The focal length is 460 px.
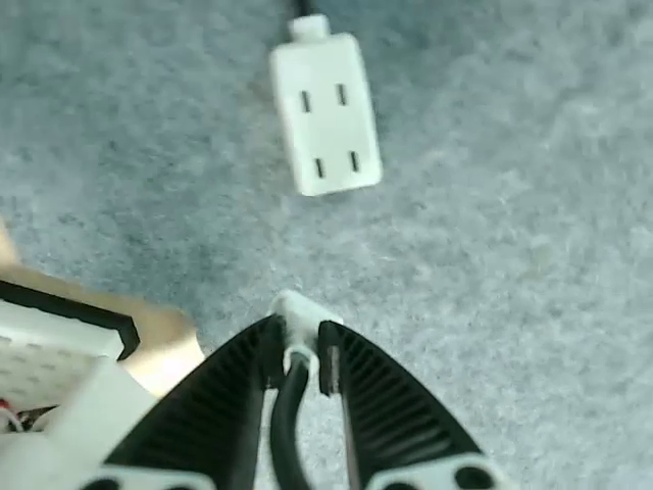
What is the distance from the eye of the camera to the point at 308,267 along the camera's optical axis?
0.624 ft

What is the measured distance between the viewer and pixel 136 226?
0.587 feet

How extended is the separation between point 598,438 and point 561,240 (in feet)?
0.377

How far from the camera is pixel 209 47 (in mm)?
158

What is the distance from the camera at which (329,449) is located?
22.5cm

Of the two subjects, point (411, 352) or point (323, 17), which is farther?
point (411, 352)

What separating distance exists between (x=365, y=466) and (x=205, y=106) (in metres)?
0.133

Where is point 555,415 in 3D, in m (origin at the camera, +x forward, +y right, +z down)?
(0.225, 0.106, 0.083)

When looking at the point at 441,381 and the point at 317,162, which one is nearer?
the point at 317,162

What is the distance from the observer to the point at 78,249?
0.592ft

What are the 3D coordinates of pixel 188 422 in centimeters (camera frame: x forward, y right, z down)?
(8.6, -2.8, 3.3)

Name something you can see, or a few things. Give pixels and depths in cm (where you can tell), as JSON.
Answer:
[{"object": "double-outlet socket", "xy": [327, 112]}, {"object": "white plug", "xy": [291, 308], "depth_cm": 13.6}]

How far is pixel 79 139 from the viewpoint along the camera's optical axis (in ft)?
0.546

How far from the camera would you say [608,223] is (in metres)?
0.192

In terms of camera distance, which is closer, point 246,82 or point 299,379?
point 299,379

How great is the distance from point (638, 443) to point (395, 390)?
215mm

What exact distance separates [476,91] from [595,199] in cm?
6.8

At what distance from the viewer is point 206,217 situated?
0.590 ft
